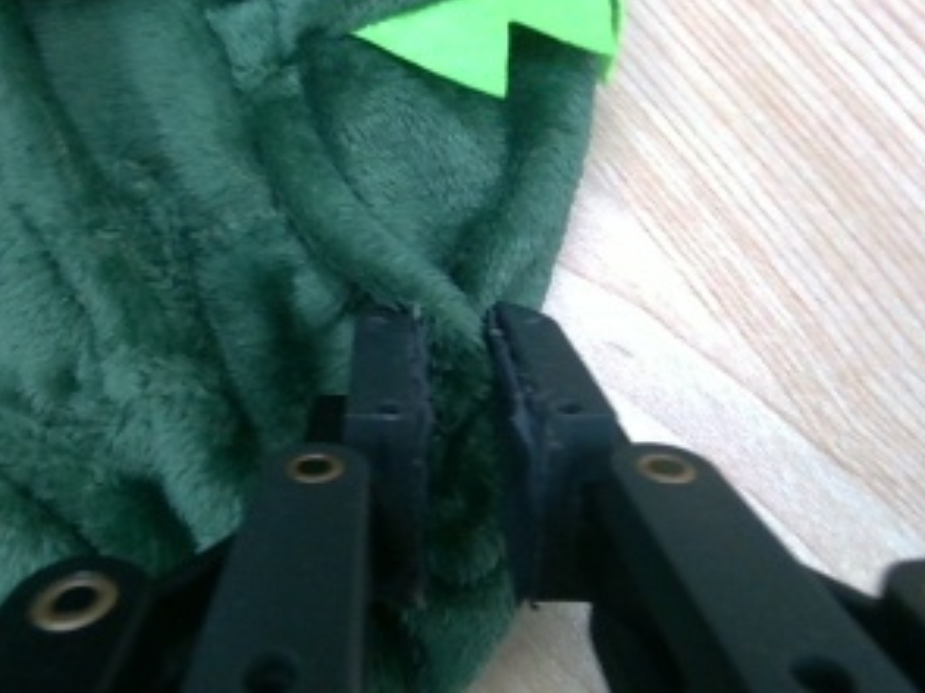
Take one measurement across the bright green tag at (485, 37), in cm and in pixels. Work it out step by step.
Physical size: about 3.1 cm
Opposite edges: (394, 54), (622, 12)
Size in the image = sqrt((622 - 394)^2 + (54 - 12)^2) = 232 px
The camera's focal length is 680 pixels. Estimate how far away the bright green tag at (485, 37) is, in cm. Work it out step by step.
Depth = focal length * physical size / size in the image = 680 * 3.1 / 232 = 9.1 cm
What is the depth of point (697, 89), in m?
0.123
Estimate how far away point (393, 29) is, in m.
0.107
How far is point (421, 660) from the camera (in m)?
0.084
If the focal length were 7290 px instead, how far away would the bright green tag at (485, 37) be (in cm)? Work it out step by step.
Depth = focal length * physical size / size in the image = 7290 * 3.1 / 232 = 97.4 cm
